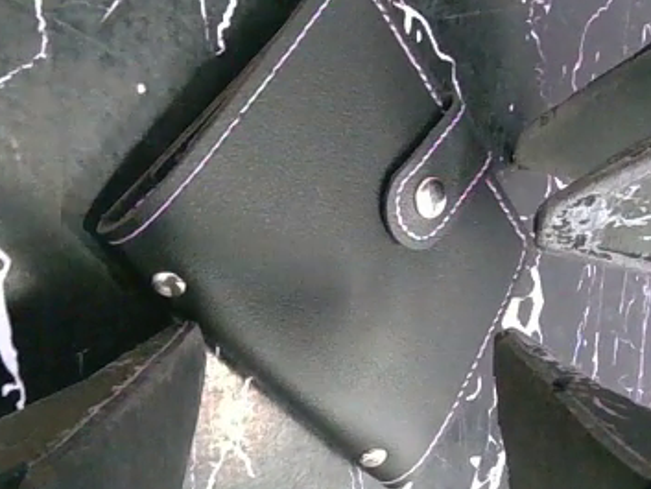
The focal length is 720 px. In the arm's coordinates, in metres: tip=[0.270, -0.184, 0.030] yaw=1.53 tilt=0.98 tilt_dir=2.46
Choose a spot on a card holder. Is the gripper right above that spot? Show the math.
Card holder: at (331, 224)
Where the gripper would land: (310, 333)
Gap right in the image: about 0.005 m
Gap up in the image: about 0.023 m
Image right, in the arm's axes = (cos(yaw), sin(yaw)) = (cos(1.53), sin(1.53)) = (0.041, 0.999)
Image up, in the arm's axes = (-sin(yaw), cos(yaw)) = (-0.999, 0.041)
Move = gap right * image right + gap up * image up = 0.005 * (0.041, 0.999) + 0.023 * (-0.999, 0.041) = (-0.023, 0.006) m
New position = tip + move = (0.270, -0.184) + (-0.023, 0.006) = (0.247, -0.178) m
Length of the move = sqrt((-0.023)^2 + 0.006^2) = 0.024 m
Lined up (within 0.02 m)? 0.024 >= 0.02, so no
